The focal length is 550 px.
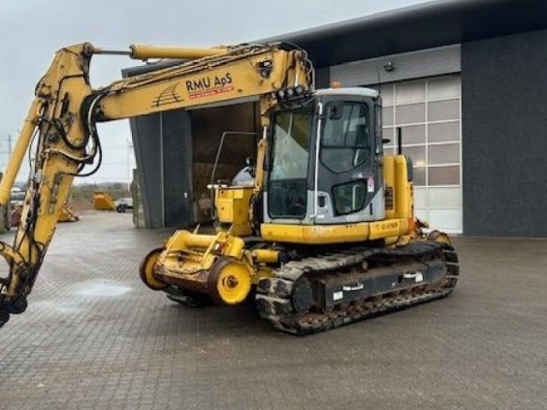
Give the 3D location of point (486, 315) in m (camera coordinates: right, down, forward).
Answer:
(2.74, 1.43, 7.36)

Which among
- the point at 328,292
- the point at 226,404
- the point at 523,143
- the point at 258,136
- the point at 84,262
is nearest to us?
the point at 226,404

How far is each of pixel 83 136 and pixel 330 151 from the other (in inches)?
115

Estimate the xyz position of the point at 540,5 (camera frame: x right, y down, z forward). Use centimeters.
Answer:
(700, -526, 1522)

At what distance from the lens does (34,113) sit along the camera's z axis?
5.88 metres

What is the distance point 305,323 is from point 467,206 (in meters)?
13.0

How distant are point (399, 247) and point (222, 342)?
312cm

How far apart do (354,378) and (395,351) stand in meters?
0.98

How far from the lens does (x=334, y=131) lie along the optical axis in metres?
6.88

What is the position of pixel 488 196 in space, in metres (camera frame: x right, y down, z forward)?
(6.59, -0.27, 17.61)

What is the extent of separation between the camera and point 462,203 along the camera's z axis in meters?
18.3

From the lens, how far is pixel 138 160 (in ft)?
77.5

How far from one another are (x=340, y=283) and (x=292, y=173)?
4.85 ft

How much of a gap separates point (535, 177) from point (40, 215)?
15.2m

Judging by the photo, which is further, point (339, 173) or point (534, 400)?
point (339, 173)

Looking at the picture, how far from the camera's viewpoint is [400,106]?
770 inches

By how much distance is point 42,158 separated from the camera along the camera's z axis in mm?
5893

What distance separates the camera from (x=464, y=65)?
17987 mm

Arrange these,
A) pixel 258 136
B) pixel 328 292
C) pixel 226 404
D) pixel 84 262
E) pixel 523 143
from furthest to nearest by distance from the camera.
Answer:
1. pixel 523 143
2. pixel 84 262
3. pixel 258 136
4. pixel 328 292
5. pixel 226 404

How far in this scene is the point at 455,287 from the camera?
30.3 ft

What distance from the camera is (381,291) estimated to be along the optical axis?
7.36m

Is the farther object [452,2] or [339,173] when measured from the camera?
[452,2]
